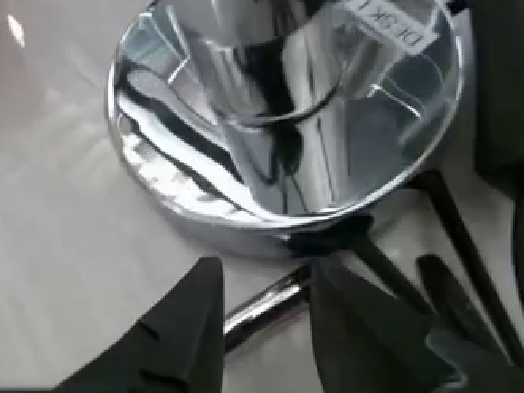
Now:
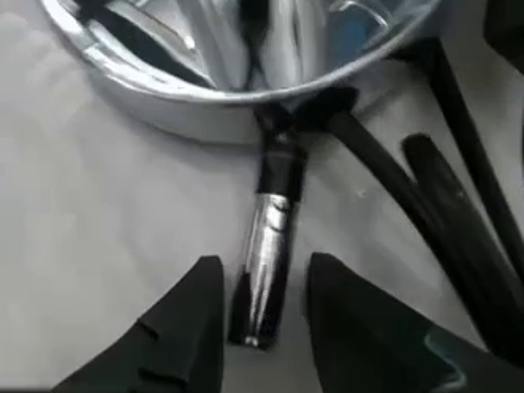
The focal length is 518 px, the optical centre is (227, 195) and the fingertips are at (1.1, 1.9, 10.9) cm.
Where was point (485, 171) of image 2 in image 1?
[483, 279]
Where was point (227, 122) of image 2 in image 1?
[261, 242]
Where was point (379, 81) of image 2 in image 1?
[386, 208]
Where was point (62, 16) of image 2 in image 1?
[128, 154]
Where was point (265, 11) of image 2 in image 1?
[297, 151]
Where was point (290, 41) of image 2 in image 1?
[317, 174]
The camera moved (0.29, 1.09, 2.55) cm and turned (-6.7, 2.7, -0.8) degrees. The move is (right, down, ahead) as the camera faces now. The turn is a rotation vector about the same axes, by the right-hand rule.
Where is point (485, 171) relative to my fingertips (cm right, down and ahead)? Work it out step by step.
Same point in image 1: (483, 279)
Lens distortion: small
With the camera's turn undone = (483, 279) rotated by (6.7, -2.7, 0.8) degrees = (450, 220)
Parallax in y = 220 − 171 = 49 px
Pixels from centre = 220 − 195 = 25 px
Depth = (focal length × move down − pixels from centre × move ahead) ÷ parallax = (518 × 1.09 − 25 × 2.55) ÷ 49 = (564.62 − 63.75) ÷ 49 = 500.87 ÷ 49 = 10.2 cm
Right of the camera = (x − centre x) × depth ÷ focal length = (485 − 227) × 10.2 ÷ 518 = 5.1 cm
Down from the camera = (y − centre y) × depth ÷ focal length = (171 − 195) × 10.2 ÷ 518 = -0.5 cm
Offset = (right, down, depth) − fingertips = (5.1, -0.5, 10.2) − (1.1, 1.9, 10.9) = (4.0, -2.4, -0.7) cm
Is that point where the fingertips would close? no
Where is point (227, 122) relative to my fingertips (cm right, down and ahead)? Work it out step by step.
Same point in image 1: (261, 242)
Lens distortion: small
With the camera's turn undone = (261, 242) rotated by (6.7, -2.7, 0.8) degrees = (236, 182)
Parallax in y = 182 − 122 = 60 px
Pixels from centre = 182 − 195 = -13 px
Depth = (focal length × move down − pixels from centre × move ahead) ÷ parallax = (518 × 1.09 − (-13) × 2.55) ÷ 60 = (564.62 − (-33.15)) ÷ 60 = 597.77 ÷ 60 = 10.0 cm
Right of the camera = (x − centre x) × depth ÷ focal length = (227 − 227) × 10.0 ÷ 518 = 0.0 cm
Down from the camera = (y − centre y) × depth ÷ focal length = (122 − 195) × 10.0 ÷ 518 = -1.4 cm
Offset = (right, down, depth) − fingertips = (0.0, -1.4, 10.0) − (1.1, 1.9, 10.9) = (-1.1, -3.3, -0.9) cm
Is that point where the fingertips would close? no
